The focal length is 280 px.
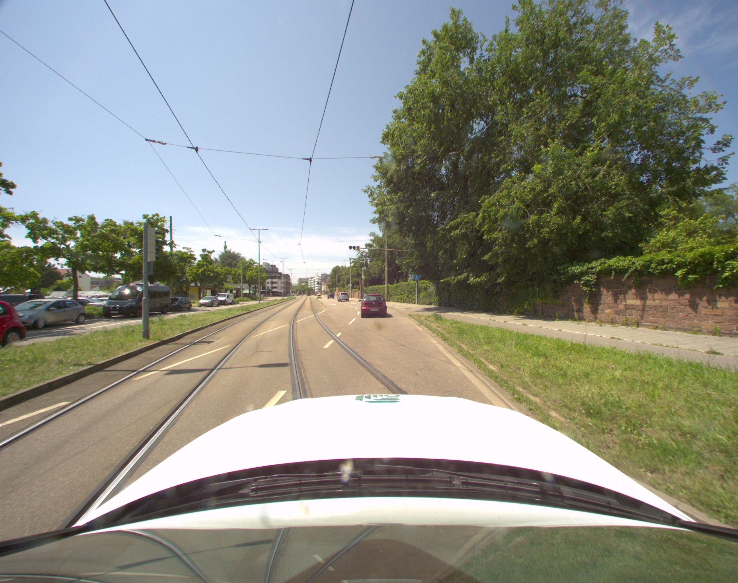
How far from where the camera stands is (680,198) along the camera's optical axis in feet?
39.2

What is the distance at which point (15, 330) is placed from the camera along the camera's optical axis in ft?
27.0

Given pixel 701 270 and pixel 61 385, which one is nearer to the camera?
pixel 61 385

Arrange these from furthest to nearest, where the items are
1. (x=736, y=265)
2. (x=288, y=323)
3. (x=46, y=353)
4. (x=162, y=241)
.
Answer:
(x=162, y=241)
(x=288, y=323)
(x=736, y=265)
(x=46, y=353)

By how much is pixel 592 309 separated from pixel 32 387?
1568 cm

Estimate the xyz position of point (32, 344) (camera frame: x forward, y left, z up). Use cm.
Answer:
(878, 1086, -170)

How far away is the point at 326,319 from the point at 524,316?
1108 cm

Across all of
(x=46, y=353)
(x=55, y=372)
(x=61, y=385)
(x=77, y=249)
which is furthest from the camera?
(x=77, y=249)

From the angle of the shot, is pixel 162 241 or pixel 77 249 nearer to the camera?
pixel 77 249

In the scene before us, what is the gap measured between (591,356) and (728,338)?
521 cm

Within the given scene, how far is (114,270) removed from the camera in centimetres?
2690

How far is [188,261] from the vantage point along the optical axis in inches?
1152

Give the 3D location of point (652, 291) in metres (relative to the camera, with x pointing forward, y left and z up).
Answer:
(9.25, -9.31, -0.04)

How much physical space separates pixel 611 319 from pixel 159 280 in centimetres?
3693

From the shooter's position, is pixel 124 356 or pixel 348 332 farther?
pixel 348 332

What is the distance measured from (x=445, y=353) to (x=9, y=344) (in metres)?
12.4

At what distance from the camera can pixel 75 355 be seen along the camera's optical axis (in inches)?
248

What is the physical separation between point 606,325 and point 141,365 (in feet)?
47.2

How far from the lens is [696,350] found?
6256mm

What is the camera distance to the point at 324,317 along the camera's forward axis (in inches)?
727

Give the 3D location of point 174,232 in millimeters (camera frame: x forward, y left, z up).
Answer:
(27864, 20137, 5681)

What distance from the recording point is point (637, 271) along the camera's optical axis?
944 cm

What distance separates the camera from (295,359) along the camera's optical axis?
675 centimetres
